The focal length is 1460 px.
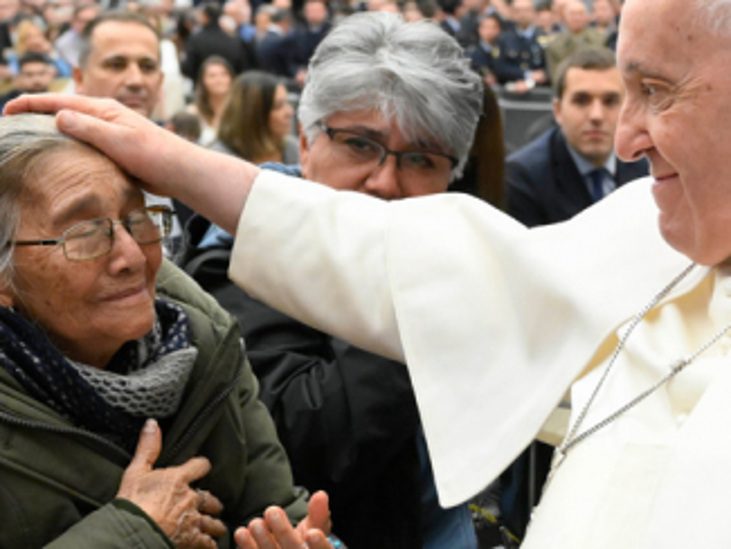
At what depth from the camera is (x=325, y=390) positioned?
2500 mm

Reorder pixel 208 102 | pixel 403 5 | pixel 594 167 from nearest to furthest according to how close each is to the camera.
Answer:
pixel 594 167
pixel 208 102
pixel 403 5

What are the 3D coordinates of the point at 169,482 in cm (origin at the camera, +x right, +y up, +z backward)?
(-27, -29, -205)

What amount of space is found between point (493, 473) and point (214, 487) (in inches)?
21.3

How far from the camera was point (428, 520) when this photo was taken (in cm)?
262

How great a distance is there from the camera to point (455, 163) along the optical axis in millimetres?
2911

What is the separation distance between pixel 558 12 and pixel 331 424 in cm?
1553

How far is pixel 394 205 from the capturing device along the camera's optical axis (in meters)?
2.04

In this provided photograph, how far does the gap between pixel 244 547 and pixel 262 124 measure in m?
4.62

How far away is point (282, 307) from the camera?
6.66 feet

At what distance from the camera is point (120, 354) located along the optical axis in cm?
219

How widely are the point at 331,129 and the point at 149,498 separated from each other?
1034 millimetres

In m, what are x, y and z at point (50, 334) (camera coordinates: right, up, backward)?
(-0.45, -0.08, -2.10)

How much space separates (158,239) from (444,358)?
0.46m

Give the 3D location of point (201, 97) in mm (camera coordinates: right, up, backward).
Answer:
(-1062, 1145, -9545)

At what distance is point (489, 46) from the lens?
17.4 metres

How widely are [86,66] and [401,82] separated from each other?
2601mm

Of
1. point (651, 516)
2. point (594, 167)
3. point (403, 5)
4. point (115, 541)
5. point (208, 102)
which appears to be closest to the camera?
point (651, 516)

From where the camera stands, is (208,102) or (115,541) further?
(208,102)

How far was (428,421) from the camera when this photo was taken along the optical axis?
1.89 metres

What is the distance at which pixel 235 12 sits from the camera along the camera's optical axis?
18234mm

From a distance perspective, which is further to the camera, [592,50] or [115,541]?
[592,50]
